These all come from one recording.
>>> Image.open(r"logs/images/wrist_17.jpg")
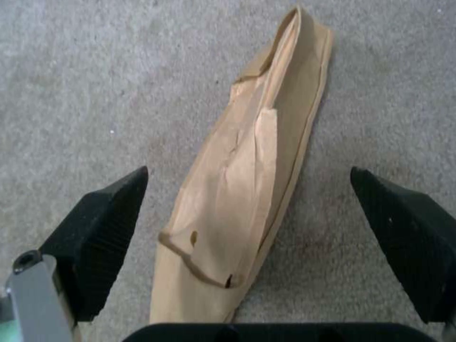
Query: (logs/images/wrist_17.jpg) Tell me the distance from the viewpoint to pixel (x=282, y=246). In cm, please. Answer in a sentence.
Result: The image puts pixel (x=282, y=246) at a depth of 16.9 cm.
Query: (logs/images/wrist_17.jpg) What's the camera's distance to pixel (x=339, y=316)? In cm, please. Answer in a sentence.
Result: Measured from the camera, pixel (x=339, y=316) is 15.1 cm away.
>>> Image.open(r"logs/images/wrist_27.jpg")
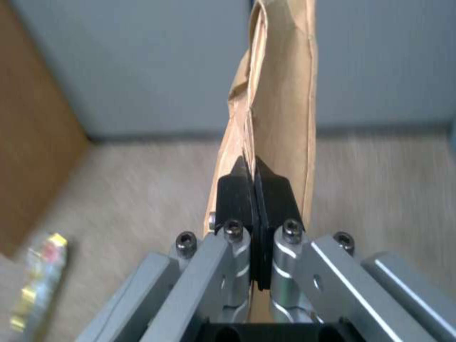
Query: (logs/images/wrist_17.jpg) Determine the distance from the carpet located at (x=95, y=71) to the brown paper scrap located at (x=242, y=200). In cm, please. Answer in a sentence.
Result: The carpet located at (x=95, y=71) and the brown paper scrap located at (x=242, y=200) sit about 21.0 cm from each other.
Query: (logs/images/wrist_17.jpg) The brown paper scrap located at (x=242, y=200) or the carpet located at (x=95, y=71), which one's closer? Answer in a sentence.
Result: Of the carpet located at (x=95, y=71) and the brown paper scrap located at (x=242, y=200), the one in front from the camera's view is the brown paper scrap.
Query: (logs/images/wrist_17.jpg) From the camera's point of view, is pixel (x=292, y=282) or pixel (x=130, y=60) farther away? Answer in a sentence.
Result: Of pixel (x=130, y=60) and pixel (x=292, y=282), the one farther from the camera is pixel (x=130, y=60).
